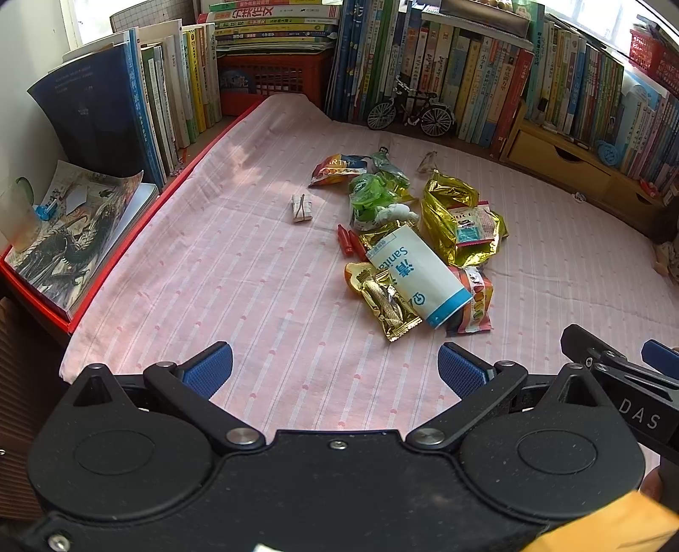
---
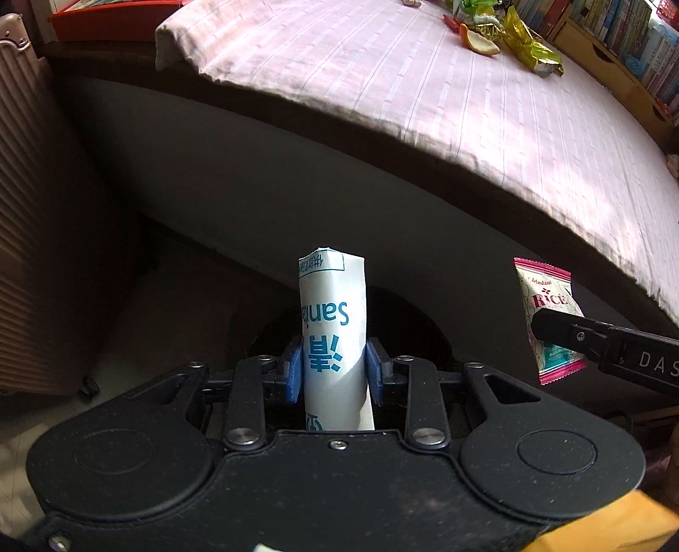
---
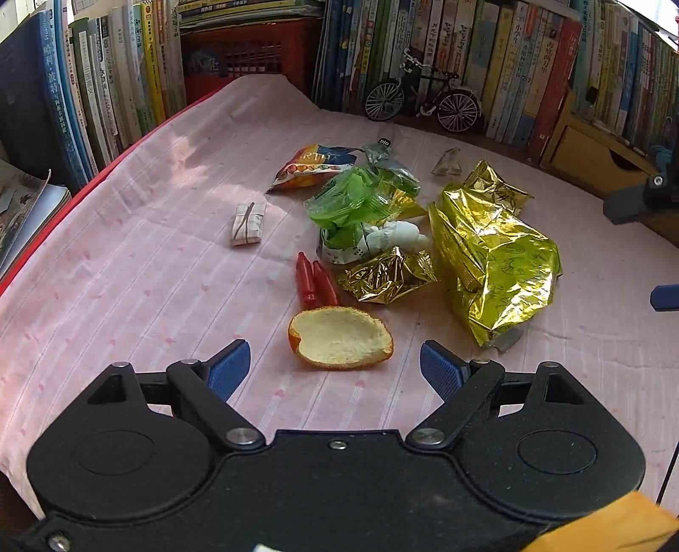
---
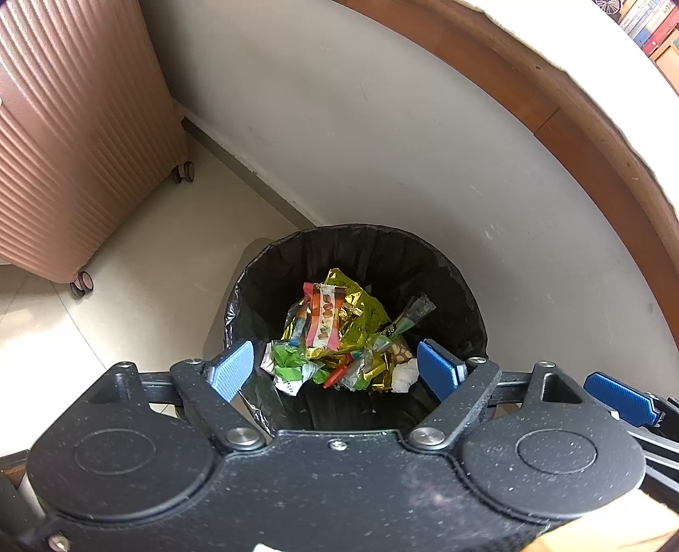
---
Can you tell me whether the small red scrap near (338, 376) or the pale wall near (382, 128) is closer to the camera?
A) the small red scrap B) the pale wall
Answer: B)
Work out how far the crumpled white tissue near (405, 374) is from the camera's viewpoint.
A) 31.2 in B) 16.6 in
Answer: B)
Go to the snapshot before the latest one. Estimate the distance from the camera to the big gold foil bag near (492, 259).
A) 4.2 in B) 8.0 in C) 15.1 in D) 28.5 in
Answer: B)
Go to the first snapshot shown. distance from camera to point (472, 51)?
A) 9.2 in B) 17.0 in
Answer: B)
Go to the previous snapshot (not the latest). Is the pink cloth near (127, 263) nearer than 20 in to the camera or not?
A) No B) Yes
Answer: B)
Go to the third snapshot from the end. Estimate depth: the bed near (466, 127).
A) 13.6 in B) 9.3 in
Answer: B)
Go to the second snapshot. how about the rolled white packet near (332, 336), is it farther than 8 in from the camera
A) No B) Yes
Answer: A)
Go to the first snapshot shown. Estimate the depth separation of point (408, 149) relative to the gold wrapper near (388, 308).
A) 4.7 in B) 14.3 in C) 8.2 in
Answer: C)
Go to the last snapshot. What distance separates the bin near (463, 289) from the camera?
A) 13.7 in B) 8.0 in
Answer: A)
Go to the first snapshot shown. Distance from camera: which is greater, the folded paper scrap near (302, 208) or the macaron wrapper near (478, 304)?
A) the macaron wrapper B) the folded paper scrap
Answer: B)
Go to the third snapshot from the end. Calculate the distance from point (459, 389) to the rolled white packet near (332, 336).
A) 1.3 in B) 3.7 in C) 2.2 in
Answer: C)
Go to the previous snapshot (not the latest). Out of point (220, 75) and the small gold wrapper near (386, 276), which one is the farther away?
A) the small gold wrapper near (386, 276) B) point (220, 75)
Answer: B)
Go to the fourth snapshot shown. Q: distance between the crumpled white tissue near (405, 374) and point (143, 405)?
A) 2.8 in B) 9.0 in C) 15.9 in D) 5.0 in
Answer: C)
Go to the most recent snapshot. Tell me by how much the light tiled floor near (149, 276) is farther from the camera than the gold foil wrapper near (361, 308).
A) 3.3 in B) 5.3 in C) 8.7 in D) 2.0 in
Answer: C)
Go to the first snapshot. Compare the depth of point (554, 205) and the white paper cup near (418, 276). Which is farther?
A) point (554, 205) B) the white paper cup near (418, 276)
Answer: A)
